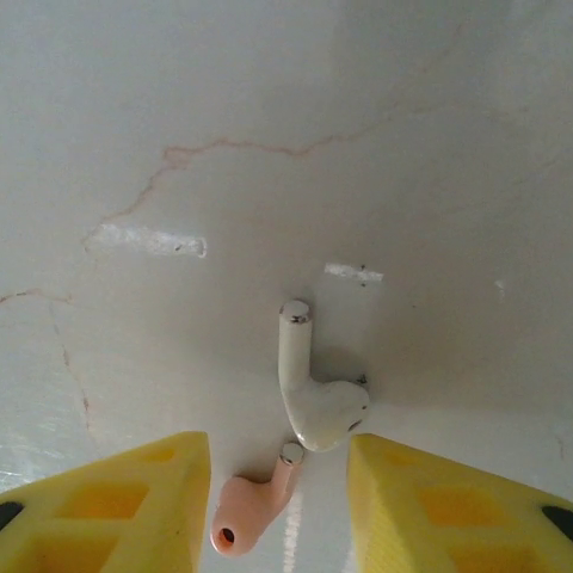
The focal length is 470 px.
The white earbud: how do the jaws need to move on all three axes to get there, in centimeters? right 1.0 / up 0.6 / forward 0.6
